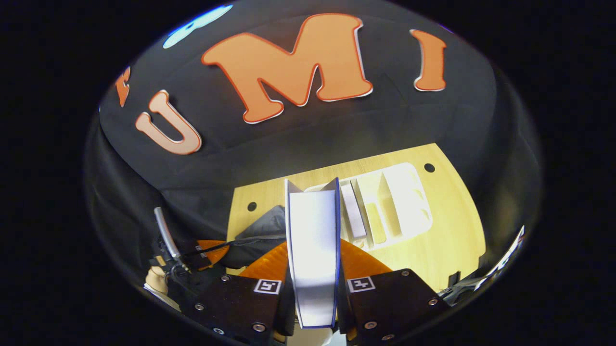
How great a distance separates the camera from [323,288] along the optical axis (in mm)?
92

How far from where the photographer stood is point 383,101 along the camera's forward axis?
0.362m

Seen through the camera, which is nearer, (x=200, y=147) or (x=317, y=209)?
(x=317, y=209)

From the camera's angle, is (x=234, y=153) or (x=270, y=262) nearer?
(x=270, y=262)

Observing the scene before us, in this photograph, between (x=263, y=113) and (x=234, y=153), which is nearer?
(x=263, y=113)

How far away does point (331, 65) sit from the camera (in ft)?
0.827

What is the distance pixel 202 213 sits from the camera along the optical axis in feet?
2.669

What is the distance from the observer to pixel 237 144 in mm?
476

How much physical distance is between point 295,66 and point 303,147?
0.339 meters

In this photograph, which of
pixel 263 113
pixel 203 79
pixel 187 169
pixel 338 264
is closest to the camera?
pixel 338 264

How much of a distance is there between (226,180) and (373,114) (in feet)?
2.215

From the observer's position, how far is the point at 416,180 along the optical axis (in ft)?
1.243

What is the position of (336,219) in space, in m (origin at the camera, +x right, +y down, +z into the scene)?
(0.020, 0.035, 0.107)

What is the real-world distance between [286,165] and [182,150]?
0.439 m

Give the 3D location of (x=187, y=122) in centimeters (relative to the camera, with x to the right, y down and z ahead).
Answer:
(-35.6, -18.3, 32.3)

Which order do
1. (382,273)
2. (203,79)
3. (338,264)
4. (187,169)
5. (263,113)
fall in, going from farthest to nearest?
1. (187,169)
2. (263,113)
3. (203,79)
4. (338,264)
5. (382,273)

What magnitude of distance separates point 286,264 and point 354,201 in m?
0.277

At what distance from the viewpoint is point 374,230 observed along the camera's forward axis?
50.8 centimetres

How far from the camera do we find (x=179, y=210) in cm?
69.7

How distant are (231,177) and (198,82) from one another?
490mm

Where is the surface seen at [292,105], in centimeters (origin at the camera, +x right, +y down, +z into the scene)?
(-4.1, -21.0, 36.0)

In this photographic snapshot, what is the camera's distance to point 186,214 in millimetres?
757

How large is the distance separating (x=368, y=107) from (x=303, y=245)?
0.441 m
